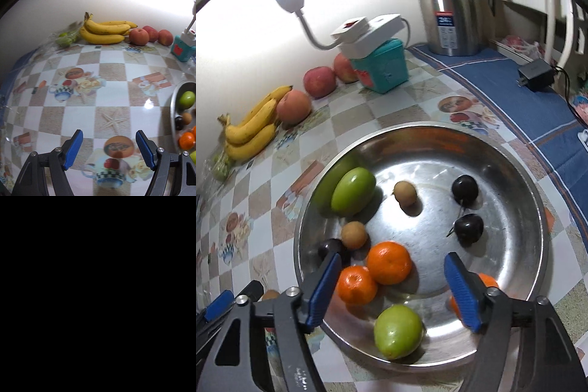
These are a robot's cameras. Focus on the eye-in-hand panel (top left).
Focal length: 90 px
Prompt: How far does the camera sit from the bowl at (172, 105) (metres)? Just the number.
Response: 0.125

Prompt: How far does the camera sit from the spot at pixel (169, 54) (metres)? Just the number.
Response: 0.242

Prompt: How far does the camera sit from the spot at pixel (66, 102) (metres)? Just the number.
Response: 0.196

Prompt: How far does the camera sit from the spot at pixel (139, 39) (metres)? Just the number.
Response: 0.246

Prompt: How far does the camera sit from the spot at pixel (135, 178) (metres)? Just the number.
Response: 0.103

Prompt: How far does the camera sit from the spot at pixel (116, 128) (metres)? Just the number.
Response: 0.154

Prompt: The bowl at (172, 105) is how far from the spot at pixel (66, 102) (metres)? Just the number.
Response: 0.213

